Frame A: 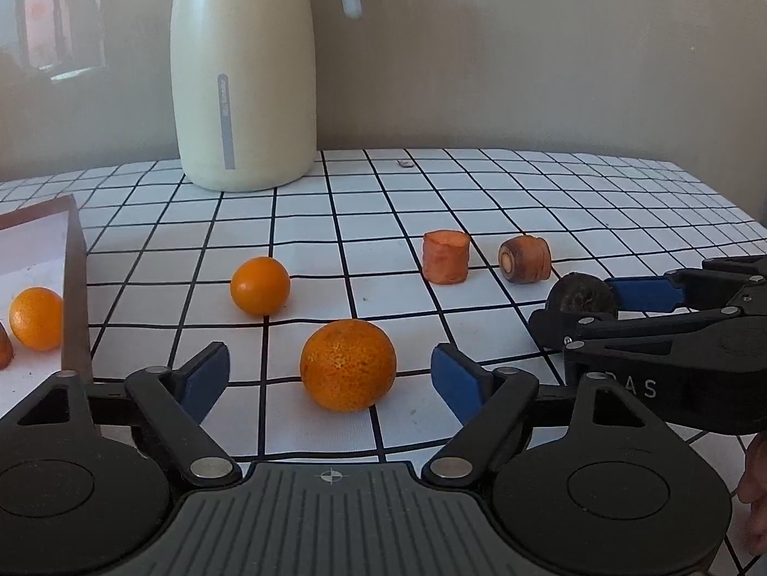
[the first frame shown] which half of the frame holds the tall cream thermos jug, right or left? left
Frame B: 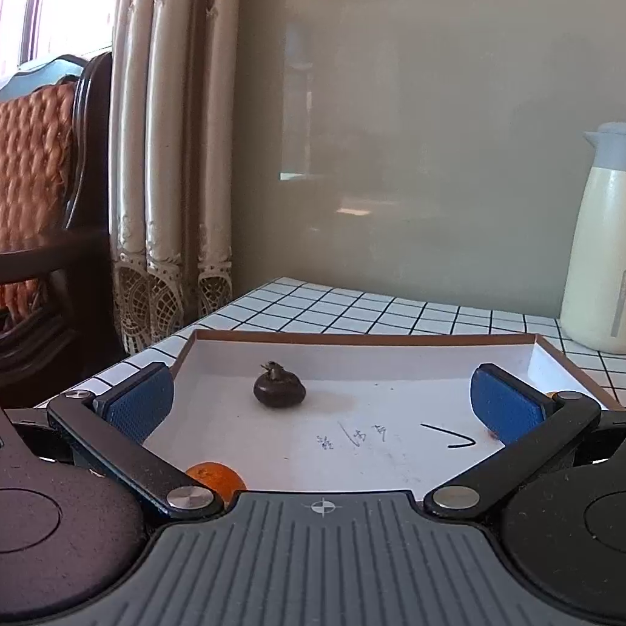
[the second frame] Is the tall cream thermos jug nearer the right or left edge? right
